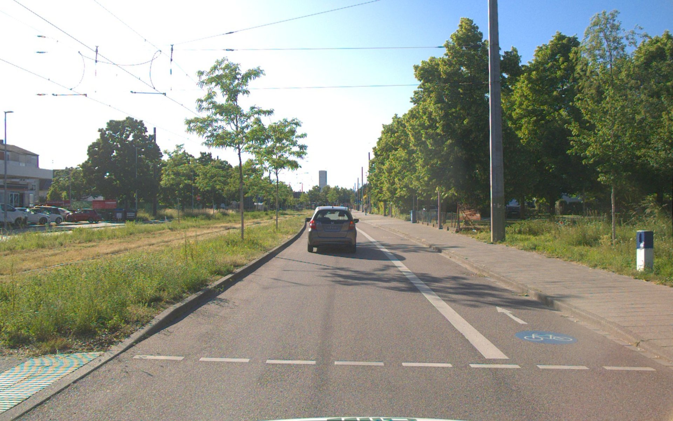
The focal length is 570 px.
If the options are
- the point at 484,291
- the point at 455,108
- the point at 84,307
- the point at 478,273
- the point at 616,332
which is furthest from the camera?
the point at 455,108

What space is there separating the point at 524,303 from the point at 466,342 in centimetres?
353

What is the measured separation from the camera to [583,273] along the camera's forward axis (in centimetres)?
1261

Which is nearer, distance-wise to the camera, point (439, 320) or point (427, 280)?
point (439, 320)

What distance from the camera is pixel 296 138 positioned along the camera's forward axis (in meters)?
29.5

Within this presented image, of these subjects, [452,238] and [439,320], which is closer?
[439,320]

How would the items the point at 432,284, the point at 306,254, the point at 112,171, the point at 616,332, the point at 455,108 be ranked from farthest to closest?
the point at 112,171, the point at 455,108, the point at 306,254, the point at 432,284, the point at 616,332

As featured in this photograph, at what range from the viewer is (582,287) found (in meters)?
10.6

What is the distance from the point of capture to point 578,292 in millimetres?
10162

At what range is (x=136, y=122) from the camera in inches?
2924

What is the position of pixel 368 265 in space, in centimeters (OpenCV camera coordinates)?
(74, 153, 1561)

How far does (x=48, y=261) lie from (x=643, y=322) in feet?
47.2

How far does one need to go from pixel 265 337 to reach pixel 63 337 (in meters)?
2.26

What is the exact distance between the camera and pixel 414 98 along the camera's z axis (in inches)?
1481

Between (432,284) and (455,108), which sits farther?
(455,108)

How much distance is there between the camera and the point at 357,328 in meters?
7.49

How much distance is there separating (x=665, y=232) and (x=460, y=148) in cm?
1183

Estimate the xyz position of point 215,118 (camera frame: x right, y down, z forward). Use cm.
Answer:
(-388, -259, 1742)

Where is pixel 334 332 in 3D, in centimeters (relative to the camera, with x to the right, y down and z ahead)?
(-9, 152, 724)

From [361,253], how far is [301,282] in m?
7.70

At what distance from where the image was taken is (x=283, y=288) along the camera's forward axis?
10.8 metres

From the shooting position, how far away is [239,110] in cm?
1954

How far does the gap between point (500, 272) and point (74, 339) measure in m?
9.78
